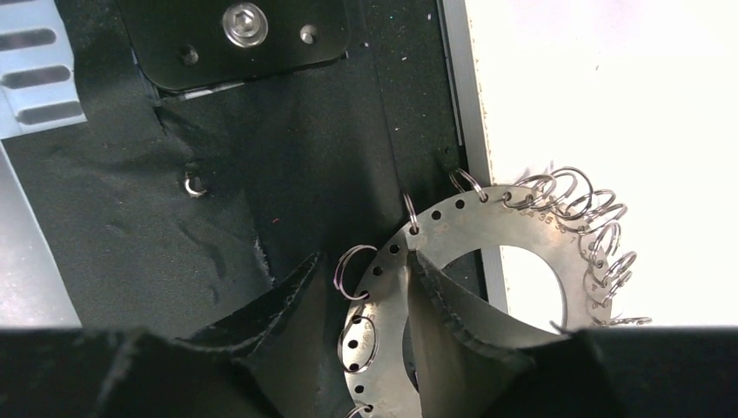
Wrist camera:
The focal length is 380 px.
1. Determine the distance from the spot at <336, 152> to the spot at <79, 225>. (in inches) Digits only.
3.6
2. What is the depth value of the spot at <399, 300> in inches? Digits only.
6.4
3. Given the spot at <83, 189> and the spot at <442, 173>, return the one farther from the camera.
spot at <442, 173>
4. Let me know how far beyond the spot at <336, 152> the spot at <583, 139> sits along the viewing direction. (in inches) Digits only.
1.2
5. Estimate the distance between the camera and the spot at <79, 225>. (in inches) Digits only.
4.9
